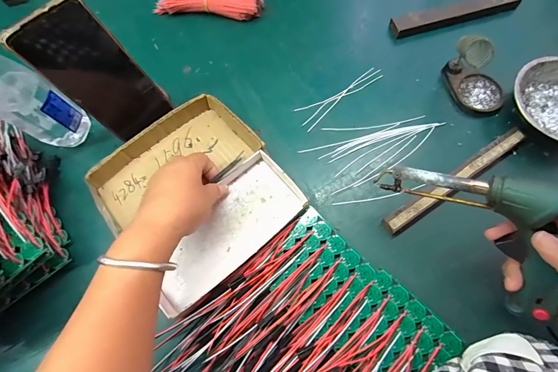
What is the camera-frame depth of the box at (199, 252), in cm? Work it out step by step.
Edges: (115, 236), (254, 132)
Physical size parallel to the image plane ≈ 20.9 cm
Apparent size = √((254 − 115)² + (236 − 132)²) = 174 px
Focal length ≈ 300 px
Distance from the camera = focal length × physical size / apparent size = 300 × 20.9 / 174 = 36.0 cm
